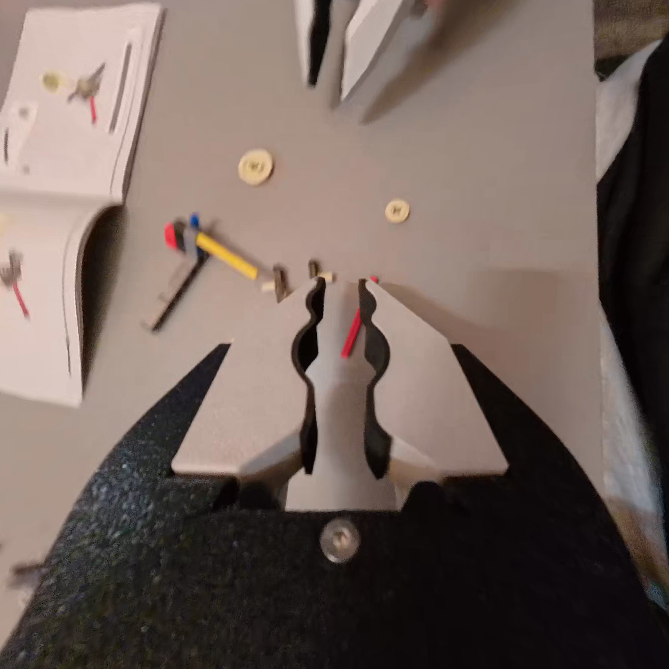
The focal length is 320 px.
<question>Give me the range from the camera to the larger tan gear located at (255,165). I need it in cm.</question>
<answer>19.1 cm</answer>
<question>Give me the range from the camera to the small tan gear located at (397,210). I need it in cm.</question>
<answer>17.8 cm</answer>
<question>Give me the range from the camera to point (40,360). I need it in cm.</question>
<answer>19.6 cm</answer>
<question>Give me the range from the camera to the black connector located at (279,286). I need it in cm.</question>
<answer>17.9 cm</answer>
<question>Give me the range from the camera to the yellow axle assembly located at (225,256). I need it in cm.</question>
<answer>17.3 cm</answer>
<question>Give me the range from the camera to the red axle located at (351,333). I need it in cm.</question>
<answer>17.5 cm</answer>
